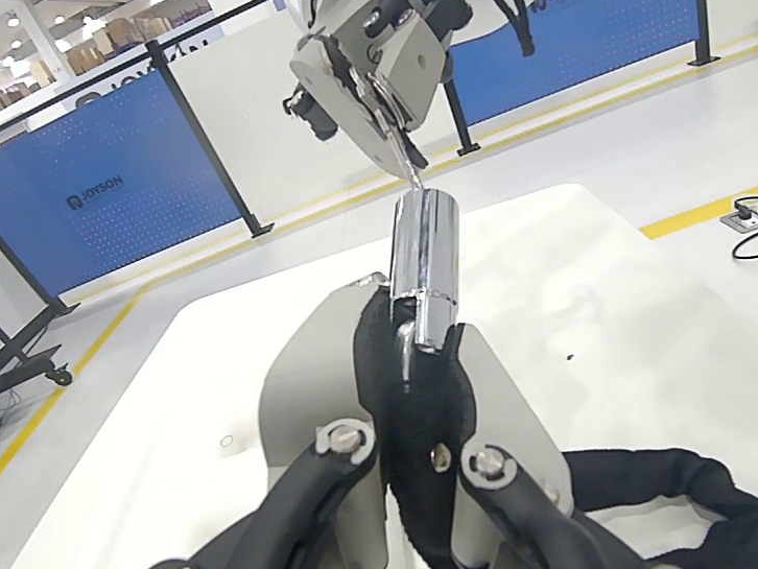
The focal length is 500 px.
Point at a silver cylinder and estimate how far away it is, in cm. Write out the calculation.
Location: (424, 259)
Edges: (390, 269), (457, 270)
Size in the image = sqrt((457 - 390)^2 + (270 - 269)^2) = 67 px
Actual size: about 1.7 cm
Distance from the camera = focal length * actual size / size in the image = 500 * 1.7 / 67 = 12.7 cm
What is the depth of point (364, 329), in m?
0.118
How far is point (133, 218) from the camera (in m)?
3.143
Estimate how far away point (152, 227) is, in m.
3.185
